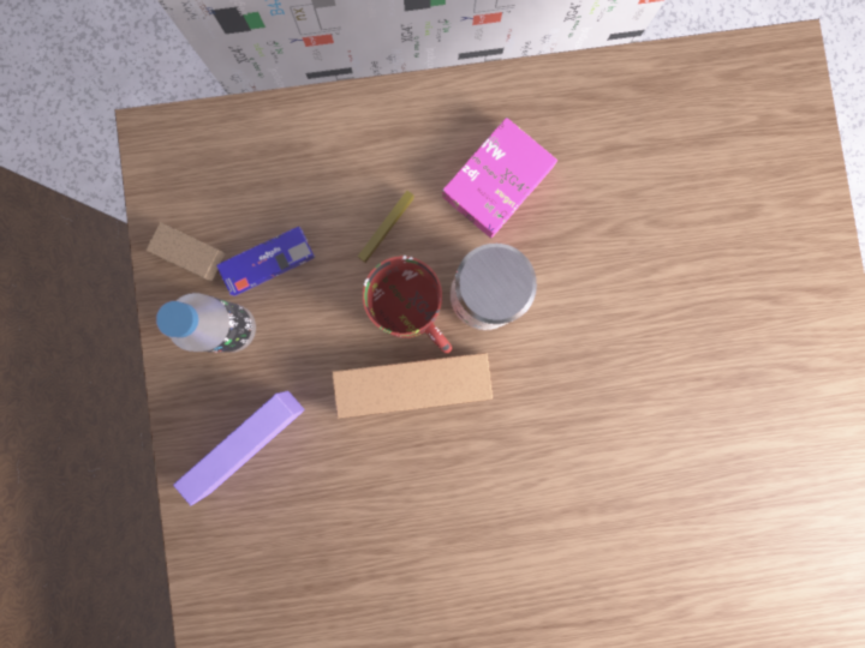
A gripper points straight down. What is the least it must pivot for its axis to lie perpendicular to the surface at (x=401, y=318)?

0 degrees

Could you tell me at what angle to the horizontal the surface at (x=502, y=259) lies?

0 degrees

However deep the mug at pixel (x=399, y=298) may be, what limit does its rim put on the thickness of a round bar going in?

7cm

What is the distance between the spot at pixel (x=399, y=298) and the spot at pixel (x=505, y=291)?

14cm

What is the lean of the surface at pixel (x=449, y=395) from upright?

90 degrees

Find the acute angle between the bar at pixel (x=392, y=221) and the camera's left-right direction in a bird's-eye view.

54 degrees

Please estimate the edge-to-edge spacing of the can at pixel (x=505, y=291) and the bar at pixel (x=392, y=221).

9cm

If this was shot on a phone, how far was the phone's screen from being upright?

87 degrees

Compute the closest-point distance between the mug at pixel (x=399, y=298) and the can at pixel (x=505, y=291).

1cm

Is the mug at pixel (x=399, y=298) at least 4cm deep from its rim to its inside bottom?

Yes

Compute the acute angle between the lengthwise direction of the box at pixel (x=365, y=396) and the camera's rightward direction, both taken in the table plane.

7 degrees

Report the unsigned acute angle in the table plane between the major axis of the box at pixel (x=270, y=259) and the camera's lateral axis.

26 degrees

